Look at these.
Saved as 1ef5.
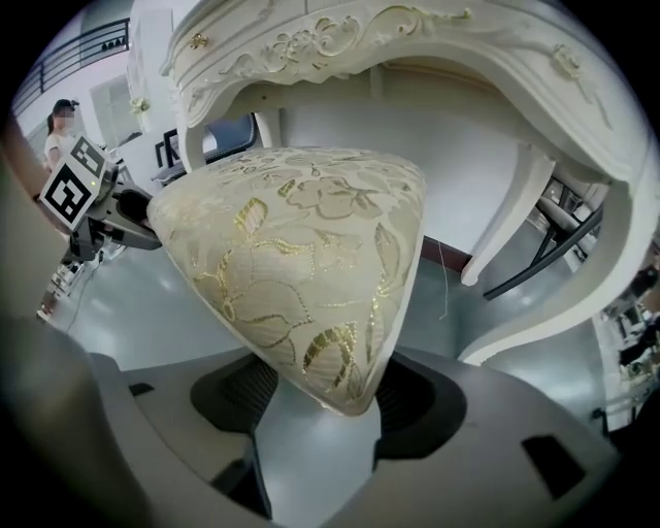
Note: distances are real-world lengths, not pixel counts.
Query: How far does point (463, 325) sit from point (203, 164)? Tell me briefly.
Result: Estimated: 1300mm.
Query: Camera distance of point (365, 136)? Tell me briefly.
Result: 479mm from the camera.
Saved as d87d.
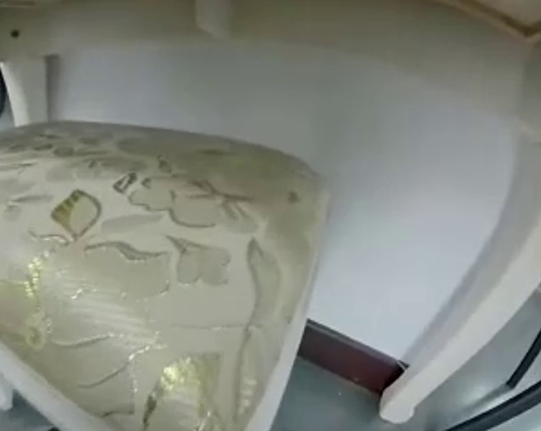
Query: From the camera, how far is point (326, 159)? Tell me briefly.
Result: 493mm, roughly.
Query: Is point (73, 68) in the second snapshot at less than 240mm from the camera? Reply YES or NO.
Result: NO
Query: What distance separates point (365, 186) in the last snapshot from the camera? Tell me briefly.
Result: Close to 495mm.
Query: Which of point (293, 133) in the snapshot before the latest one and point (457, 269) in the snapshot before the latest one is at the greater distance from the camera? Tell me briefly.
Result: point (457, 269) in the snapshot before the latest one
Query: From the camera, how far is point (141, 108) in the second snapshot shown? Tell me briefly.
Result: Approximately 524mm.
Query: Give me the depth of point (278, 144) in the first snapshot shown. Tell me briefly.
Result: The depth is 617mm.
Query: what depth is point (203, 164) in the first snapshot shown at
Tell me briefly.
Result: About 419mm from the camera.
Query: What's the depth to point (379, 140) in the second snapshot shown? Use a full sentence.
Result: The camera is 461mm from point (379, 140) in the second snapshot shown.
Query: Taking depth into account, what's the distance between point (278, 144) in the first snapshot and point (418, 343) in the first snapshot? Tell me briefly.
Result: Around 1101mm.
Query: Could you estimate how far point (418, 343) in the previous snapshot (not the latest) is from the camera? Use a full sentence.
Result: The camera is 572mm from point (418, 343) in the previous snapshot (not the latest).
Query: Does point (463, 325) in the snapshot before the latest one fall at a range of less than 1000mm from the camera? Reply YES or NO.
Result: YES
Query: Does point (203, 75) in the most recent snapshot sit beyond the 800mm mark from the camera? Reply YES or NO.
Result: NO
